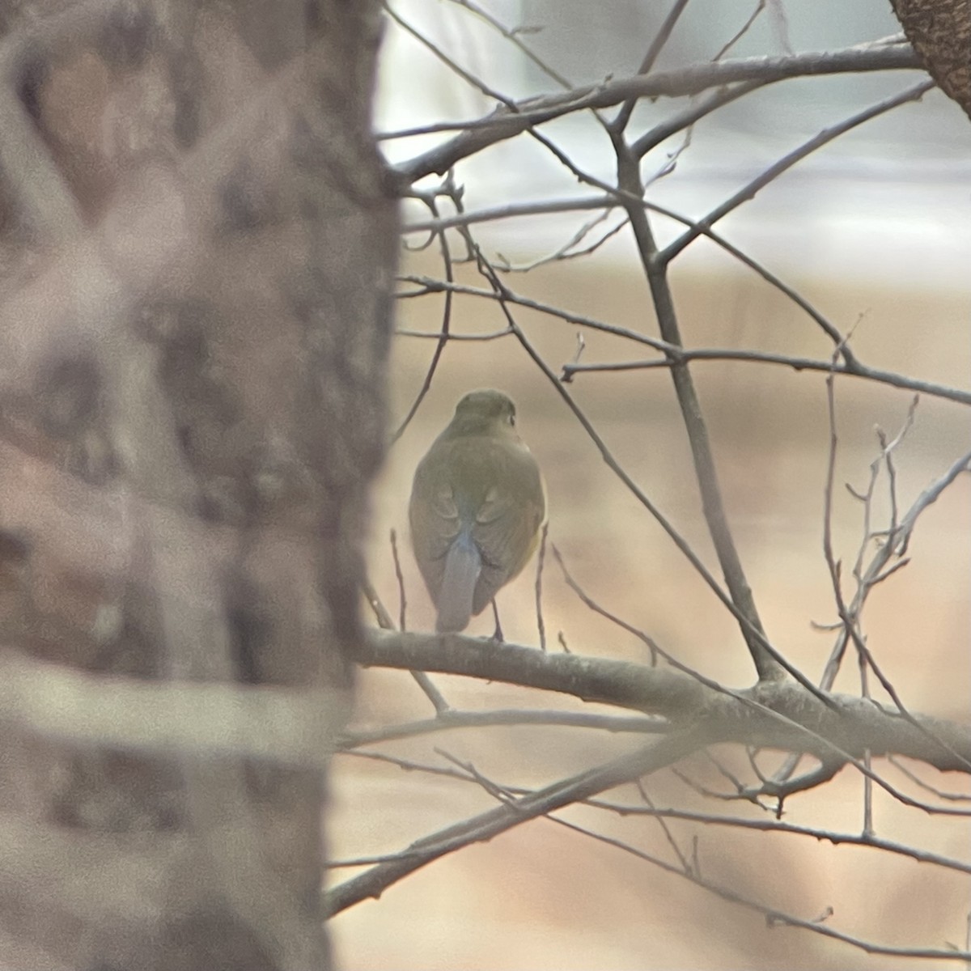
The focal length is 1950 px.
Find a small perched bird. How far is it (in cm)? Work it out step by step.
Position in the image: (476, 508)
Edge pixels: (456, 630), (491, 392)
Apparent size = sqrt((491 - 456)**2 + (630 - 392)**2) = 241 px
Physical size ~ 14.1 cm
Distance from the camera = focal length * physical size / apparent size = 1950 * 14.1 / 241 = 114.1 cm
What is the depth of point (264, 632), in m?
0.687
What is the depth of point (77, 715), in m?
0.661
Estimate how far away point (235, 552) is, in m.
0.681
